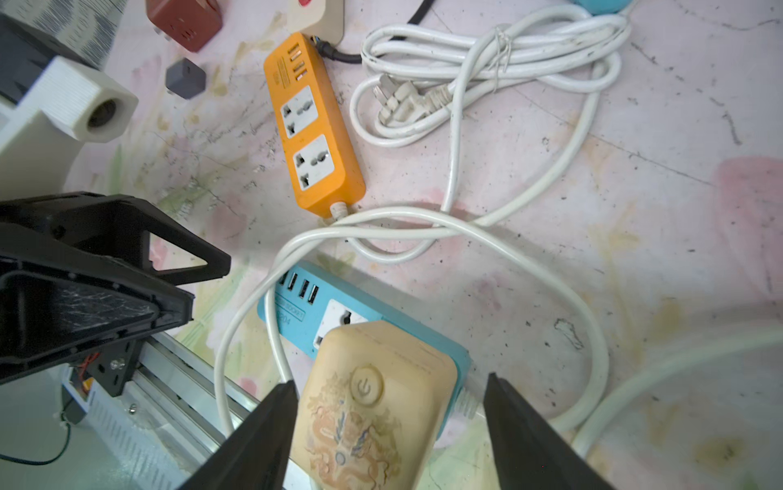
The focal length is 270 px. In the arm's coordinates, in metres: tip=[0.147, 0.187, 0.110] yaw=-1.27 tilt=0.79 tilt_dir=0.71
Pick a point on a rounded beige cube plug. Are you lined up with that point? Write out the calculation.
Rounded beige cube plug: at (368, 407)
Spot straight below the gripper: (400, 388)
Offset right in the picture ≈ -0.013 m
Offset up in the picture ≈ -0.008 m
Picture right, in the arm's axes = (cos(yaw), sin(yaw)) = (cos(-1.27), sin(-1.27)) = (0.296, -0.955)
Picture up, in the arm's axes = (-sin(yaw), cos(yaw)) = (0.955, 0.296)
Move = offset right × picture right + offset up × picture up = -0.013 × (0.296, -0.955) + (-0.008) × (0.955, 0.296) = (-0.011, 0.010) m
Goal = tip + move = (0.147, 0.187) + (-0.011, 0.010) = (0.136, 0.197) m
Length of the move = √((-0.011)² + 0.010²) = 0.015 m
Lined up (within 0.02 m)? 0.015 < 0.02, so yes
